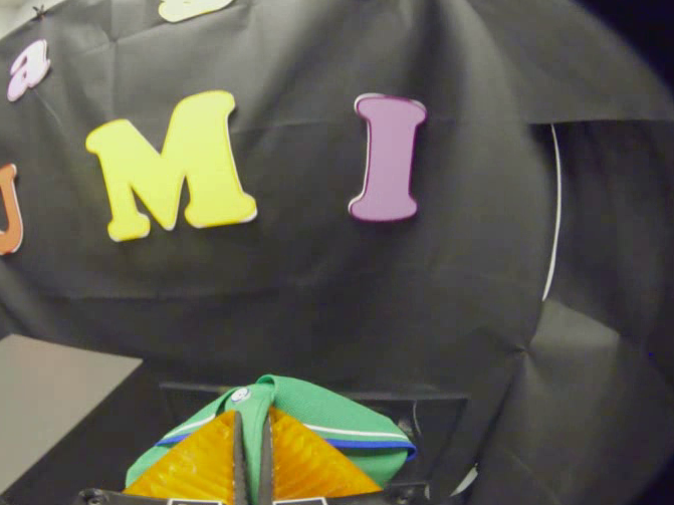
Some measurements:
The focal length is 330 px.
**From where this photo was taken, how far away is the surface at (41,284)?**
~26.7 in

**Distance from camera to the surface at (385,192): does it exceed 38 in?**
nope

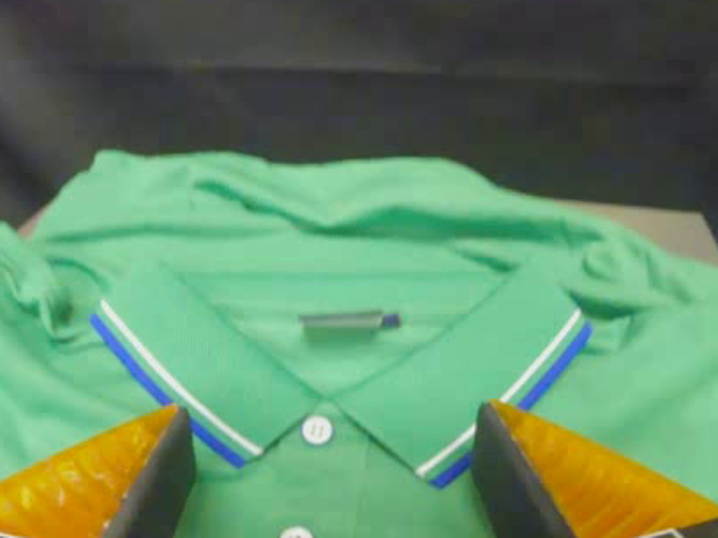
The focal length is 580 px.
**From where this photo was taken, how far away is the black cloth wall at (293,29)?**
~22.7 in

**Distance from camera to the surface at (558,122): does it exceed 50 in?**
nope

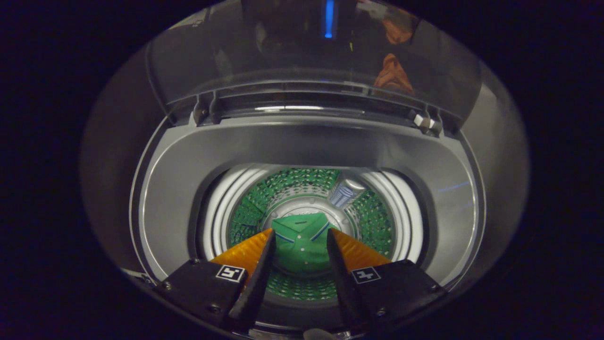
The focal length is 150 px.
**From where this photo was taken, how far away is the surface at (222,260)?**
~3.1 in

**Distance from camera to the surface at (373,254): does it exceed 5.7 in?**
nope

